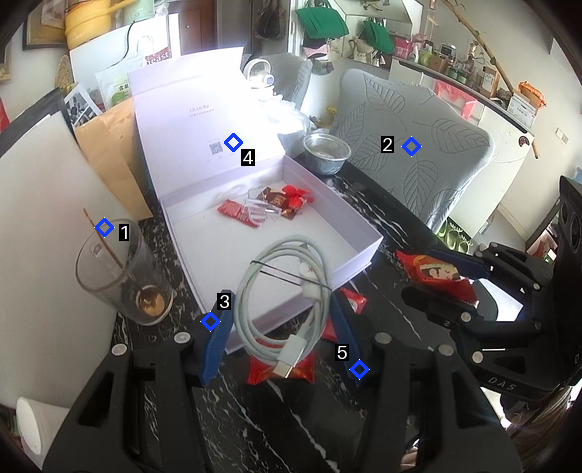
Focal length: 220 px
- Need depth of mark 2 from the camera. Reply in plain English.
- Around 0.440 meters.
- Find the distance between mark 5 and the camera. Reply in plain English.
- 0.065 meters.
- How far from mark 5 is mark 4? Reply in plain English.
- Estimated: 0.348 meters.
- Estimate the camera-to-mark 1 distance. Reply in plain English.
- It's 0.183 meters away.
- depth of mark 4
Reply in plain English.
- 0.330 meters or so.
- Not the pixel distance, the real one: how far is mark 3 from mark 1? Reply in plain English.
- Just about 0.192 meters.
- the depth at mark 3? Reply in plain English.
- Somewhere near 0.088 meters.
